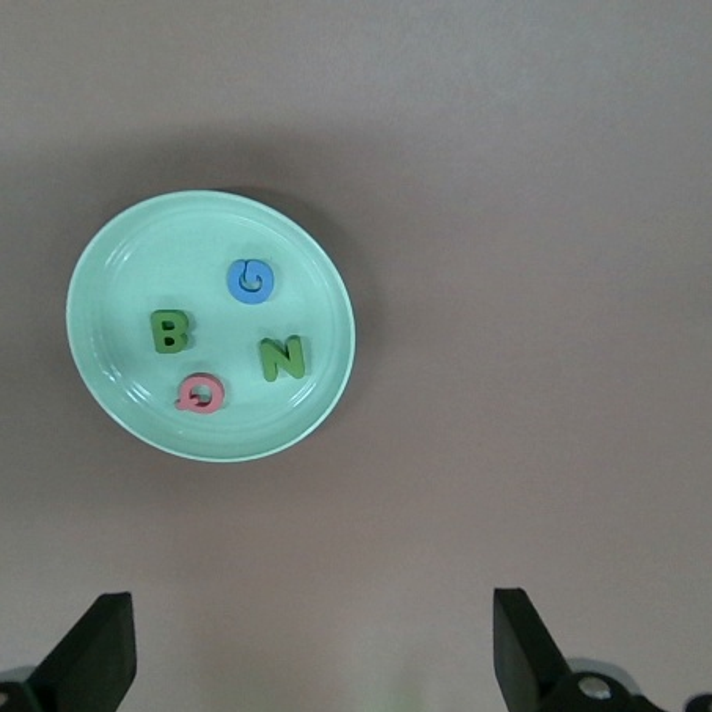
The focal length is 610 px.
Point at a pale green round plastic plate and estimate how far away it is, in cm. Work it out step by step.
Position in the image: (164, 255)
Edges: (68, 326), (352, 326)
Size in pixels = 352 - 68 = 284 px
Real size ≈ 19.6 cm
Depth = focal length · real size / size in pixels = 610 · 19.6 / 284 = 42.1 cm
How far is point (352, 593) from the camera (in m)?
0.550
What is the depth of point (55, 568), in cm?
53.4
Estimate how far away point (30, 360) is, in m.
0.453
